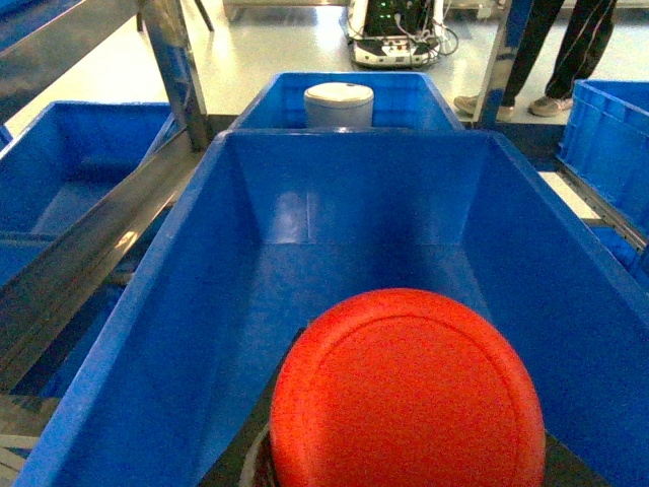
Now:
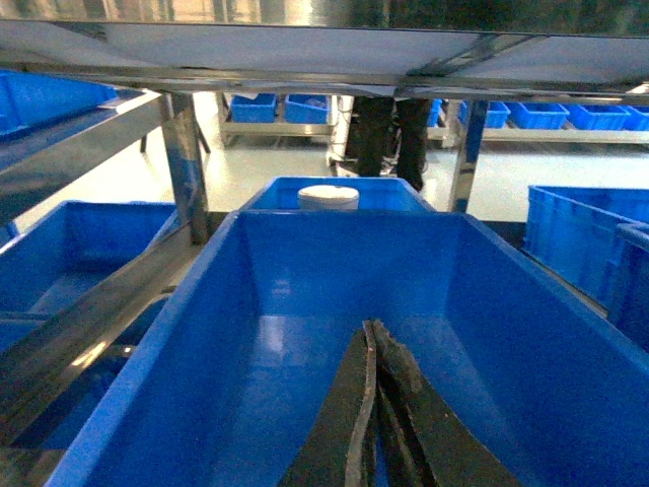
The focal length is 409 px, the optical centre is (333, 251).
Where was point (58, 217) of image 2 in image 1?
[48, 121]
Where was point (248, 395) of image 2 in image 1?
[247, 339]
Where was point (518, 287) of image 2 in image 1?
[549, 239]
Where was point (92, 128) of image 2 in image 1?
[47, 24]
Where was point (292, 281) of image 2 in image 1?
[294, 209]
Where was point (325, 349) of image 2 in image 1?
[328, 285]
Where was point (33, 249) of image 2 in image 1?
[28, 157]
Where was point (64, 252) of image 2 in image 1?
[62, 159]
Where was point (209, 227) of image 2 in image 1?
[209, 133]
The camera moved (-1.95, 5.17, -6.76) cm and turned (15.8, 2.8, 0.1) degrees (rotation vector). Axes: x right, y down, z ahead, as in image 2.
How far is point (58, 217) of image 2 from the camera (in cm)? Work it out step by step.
Same point in image 1: (48, 121)
Lens distortion: small
Corrected for the turn = (48, 121) rotated by (-15.8, -2.8, -0.1) degrees = (32, 236)
Parallax in x = 32 - 58 = -26 px
Pixels from centre = 32 - 333 = -301 px
Depth = (focal length * move right - pixels from centre * move ahead) / parallax = (409 * (-1.95) - (-301) * (-6.76)) / (-26) = (-797.55 - 2034.76) / (-26) = -2832.31 / (-26) = 108.9 cm
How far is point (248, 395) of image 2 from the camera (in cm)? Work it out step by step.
Same point in image 1: (247, 339)
Lens distortion: small
Corrected for the turn = (247, 339) rotated by (-15.8, -2.8, -0.1) degrees = (216, 470)
Parallax in y = 470 - 395 = 75 px
Pixels from centre = 470 - 251 = 219 px
Depth = (focal length * move down - pixels from centre * move ahead) / parallax = (409 * 5.17 - 219 * (-6.76)) / 75 = (2114.53 - (-1480.44)) / 75 = 3594.97 / 75 = 47.9 cm
